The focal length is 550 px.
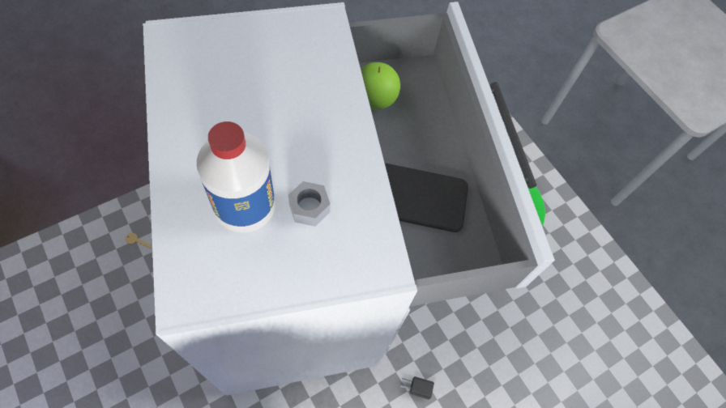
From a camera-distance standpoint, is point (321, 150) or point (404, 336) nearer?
point (321, 150)

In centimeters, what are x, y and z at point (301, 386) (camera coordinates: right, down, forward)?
(-9.9, 29.5, 89.0)

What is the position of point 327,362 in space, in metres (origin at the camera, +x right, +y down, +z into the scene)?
(-0.051, 0.228, 0.795)

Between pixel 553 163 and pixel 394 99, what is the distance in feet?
4.464

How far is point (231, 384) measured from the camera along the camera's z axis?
801mm

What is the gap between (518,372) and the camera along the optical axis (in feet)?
3.033

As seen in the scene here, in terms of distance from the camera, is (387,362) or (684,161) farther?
(684,161)

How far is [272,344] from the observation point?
2.057ft

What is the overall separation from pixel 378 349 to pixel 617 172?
1486 mm

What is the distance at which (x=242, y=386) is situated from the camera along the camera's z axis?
0.832 m

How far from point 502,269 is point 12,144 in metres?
1.815

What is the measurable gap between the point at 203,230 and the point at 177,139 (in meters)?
0.115

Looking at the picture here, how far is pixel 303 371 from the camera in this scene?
2.688 feet

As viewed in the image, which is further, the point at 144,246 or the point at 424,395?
the point at 144,246

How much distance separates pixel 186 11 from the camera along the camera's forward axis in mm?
2131

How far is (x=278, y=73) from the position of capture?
25.78 inches

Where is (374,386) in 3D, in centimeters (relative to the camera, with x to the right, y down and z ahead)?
(1.9, 29.8, 89.8)

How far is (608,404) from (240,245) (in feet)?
2.300

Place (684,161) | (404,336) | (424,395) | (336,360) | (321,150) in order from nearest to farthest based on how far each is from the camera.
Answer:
(321,150)
(336,360)
(424,395)
(404,336)
(684,161)

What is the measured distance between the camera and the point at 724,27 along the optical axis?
1.650 m

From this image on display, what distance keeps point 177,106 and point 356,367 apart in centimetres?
49.5

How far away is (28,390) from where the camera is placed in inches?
33.78

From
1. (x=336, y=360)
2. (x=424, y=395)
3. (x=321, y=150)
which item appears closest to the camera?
(x=321, y=150)
